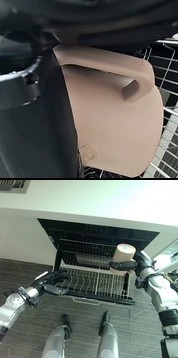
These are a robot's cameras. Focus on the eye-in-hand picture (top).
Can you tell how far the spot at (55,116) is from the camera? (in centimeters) 6.1 centimeters
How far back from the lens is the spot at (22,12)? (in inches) 1.9 inches
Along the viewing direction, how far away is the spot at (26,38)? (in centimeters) 5.5 centimeters
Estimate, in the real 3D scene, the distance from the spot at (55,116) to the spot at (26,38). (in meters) 0.033 meters
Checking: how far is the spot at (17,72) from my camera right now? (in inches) 2.0 inches
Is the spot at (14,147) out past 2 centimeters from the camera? yep
